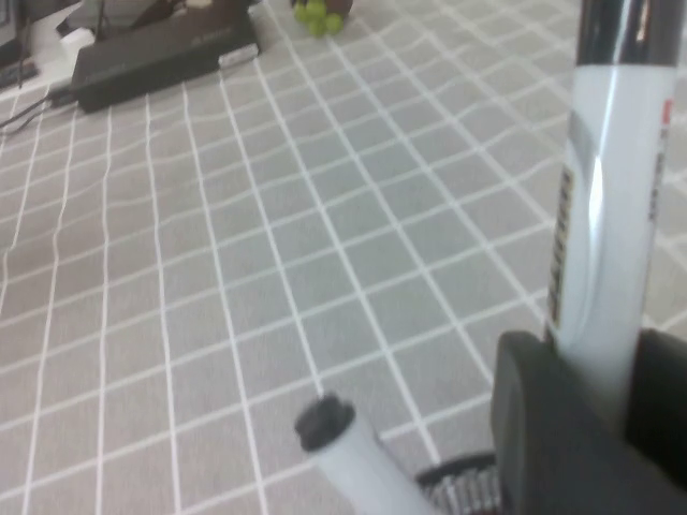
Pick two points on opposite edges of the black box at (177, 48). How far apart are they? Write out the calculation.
Physical span ≈ 19.5 cm
Edge pixels: (73, 84), (253, 22)
Span in the image = √((253 − 73)² + (84 − 22)²) = 190 px
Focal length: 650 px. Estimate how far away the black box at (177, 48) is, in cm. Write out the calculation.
Depth = focal length × physical span ÷ span in the image = 650 × 19.5 ÷ 190 = 66.7 cm
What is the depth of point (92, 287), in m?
0.463
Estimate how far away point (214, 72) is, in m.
0.689
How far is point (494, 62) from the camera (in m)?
0.553
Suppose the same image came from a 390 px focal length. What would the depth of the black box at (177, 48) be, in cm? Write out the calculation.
Depth = focal length × physical span ÷ span in the image = 390 × 19.5 ÷ 190 = 40.0 cm
